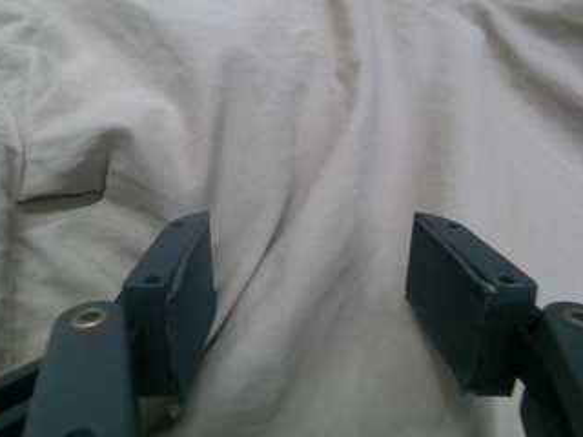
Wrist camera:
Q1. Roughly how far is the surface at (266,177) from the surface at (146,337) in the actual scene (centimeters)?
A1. ~6.9 centimeters

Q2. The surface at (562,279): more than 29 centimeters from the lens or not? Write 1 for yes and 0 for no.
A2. 0

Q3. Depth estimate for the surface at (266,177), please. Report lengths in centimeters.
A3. ~12.4 centimeters

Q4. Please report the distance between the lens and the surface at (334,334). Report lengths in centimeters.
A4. ~9.9 centimeters

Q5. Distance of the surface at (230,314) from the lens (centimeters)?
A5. ~9.6 centimeters

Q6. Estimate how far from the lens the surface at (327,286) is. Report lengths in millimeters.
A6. ~103 millimeters

